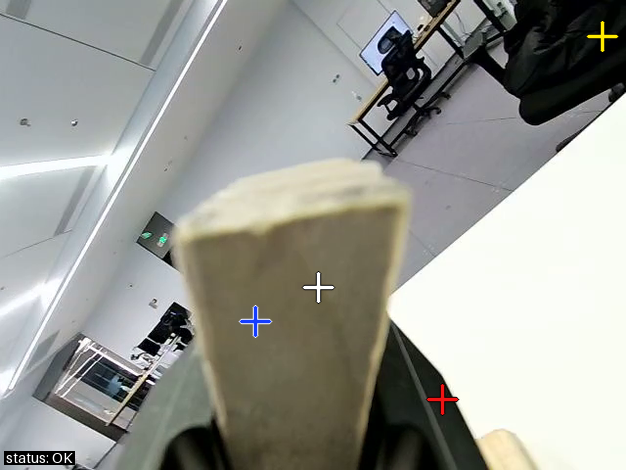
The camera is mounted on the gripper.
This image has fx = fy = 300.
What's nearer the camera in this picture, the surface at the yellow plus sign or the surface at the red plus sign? The surface at the red plus sign.
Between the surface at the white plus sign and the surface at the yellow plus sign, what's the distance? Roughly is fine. Approximately 137 centimetres.
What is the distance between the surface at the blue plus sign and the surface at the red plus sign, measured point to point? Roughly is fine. Approximately 4 centimetres.
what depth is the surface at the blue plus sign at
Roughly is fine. Approximately 5 centimetres.
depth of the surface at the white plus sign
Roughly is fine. Approximately 5 centimetres.
